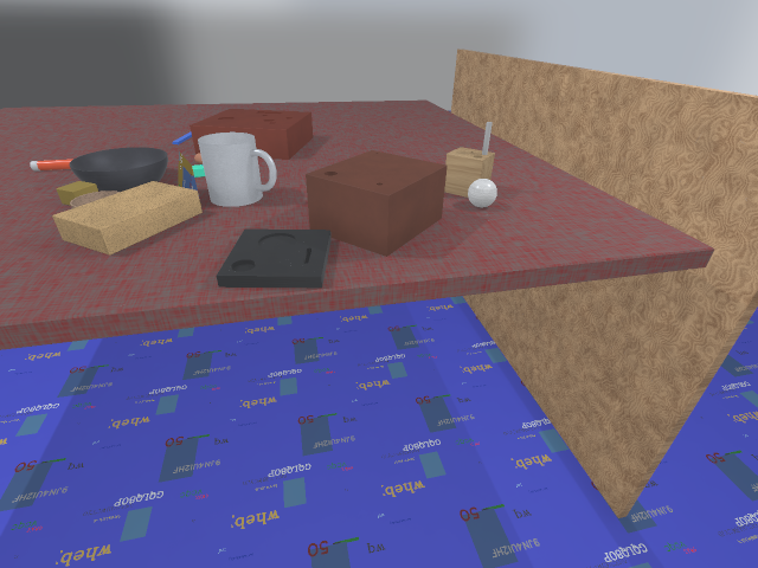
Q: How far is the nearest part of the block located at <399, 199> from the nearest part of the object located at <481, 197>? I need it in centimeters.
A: 6 centimeters
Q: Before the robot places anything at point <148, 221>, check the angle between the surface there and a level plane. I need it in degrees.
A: 90°
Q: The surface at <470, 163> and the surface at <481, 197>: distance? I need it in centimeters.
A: 7 centimeters
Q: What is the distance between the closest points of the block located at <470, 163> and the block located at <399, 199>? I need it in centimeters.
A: 10 centimeters
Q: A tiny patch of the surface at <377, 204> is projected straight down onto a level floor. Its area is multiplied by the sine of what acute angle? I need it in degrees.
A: 0°
